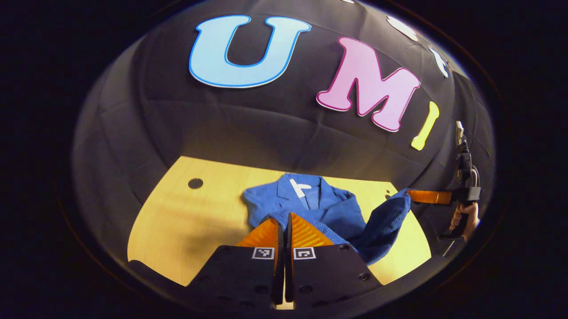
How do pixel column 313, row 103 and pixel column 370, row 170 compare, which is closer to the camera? pixel column 313, row 103
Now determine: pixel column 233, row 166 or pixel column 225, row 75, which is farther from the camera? pixel column 233, row 166
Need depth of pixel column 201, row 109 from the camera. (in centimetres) roughly 36.0 centimetres
